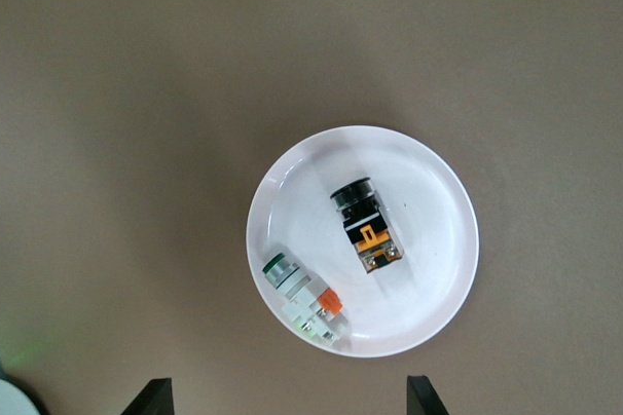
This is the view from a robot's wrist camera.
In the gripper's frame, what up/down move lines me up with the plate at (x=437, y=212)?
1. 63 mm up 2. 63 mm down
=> 1
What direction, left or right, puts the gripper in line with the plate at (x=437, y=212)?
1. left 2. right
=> 2
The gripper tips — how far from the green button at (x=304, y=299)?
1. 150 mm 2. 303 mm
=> 1
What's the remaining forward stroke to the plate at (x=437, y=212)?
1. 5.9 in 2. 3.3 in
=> 1
